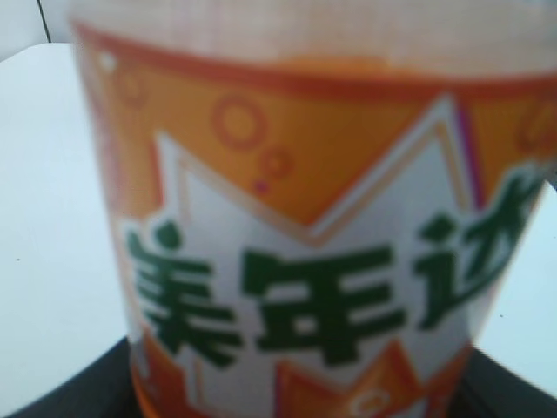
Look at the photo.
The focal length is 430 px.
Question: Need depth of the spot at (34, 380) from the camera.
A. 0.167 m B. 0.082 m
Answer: A

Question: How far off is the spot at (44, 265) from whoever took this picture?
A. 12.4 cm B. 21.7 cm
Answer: B

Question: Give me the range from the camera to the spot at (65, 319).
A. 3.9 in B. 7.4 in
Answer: B

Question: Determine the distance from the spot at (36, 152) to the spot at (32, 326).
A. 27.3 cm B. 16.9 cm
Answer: B

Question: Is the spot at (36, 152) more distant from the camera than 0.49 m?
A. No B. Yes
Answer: A

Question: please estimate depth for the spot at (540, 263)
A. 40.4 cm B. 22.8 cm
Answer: B

